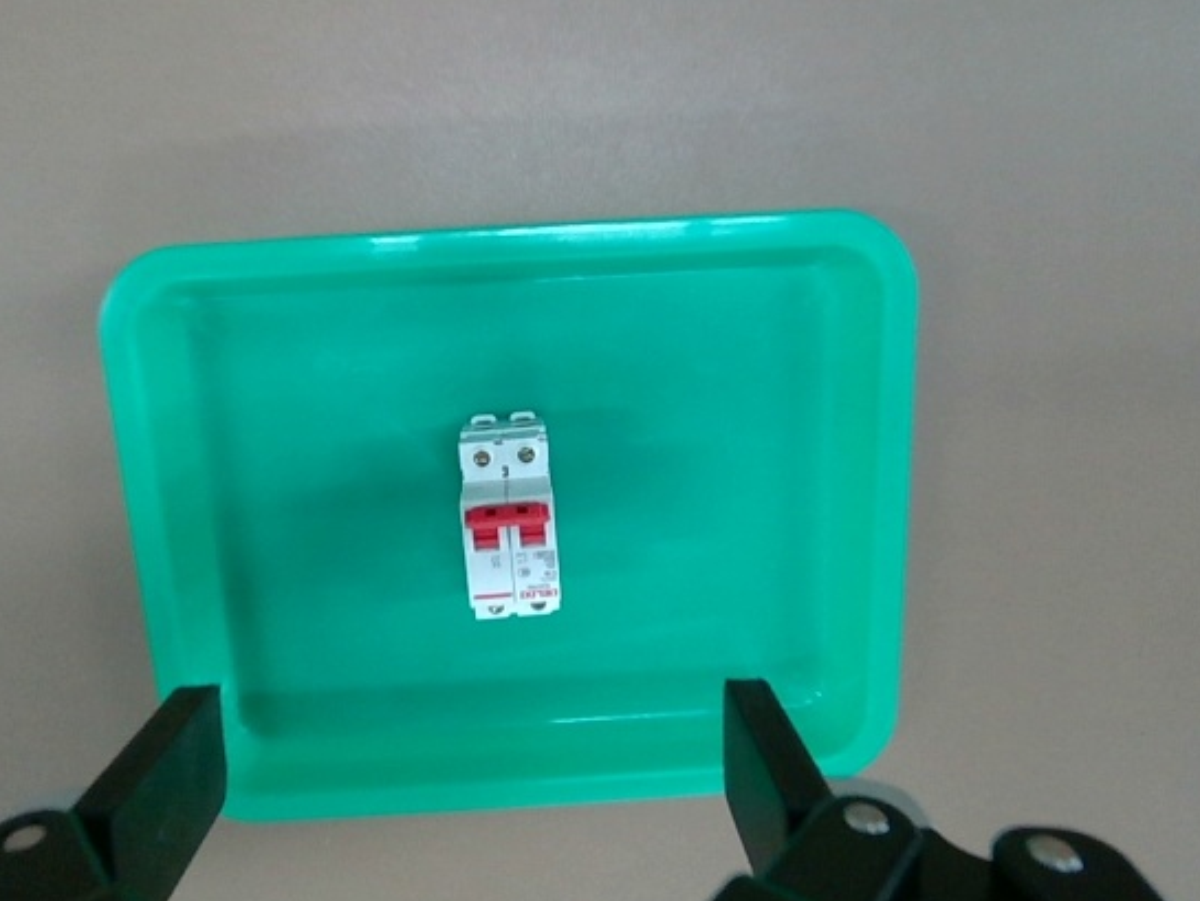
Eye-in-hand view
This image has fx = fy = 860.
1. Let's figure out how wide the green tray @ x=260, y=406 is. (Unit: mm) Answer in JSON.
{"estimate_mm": 331}
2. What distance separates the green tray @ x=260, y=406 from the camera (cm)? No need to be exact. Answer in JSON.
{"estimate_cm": 38}
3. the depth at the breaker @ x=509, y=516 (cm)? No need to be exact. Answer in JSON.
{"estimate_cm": 31}
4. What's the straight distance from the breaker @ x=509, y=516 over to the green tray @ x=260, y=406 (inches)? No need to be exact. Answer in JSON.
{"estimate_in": 5}
